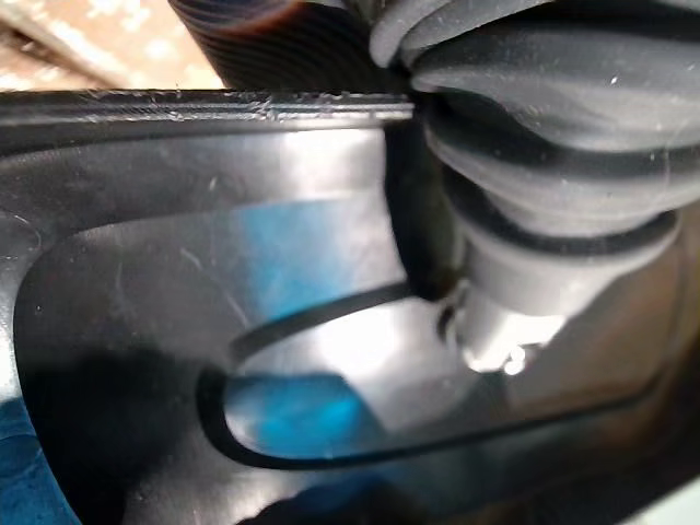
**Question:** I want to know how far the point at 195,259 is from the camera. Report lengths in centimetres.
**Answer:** 13

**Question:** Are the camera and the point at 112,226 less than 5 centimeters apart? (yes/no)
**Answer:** No.

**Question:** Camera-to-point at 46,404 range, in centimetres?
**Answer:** 13

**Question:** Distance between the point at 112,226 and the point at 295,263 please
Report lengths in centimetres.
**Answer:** 7

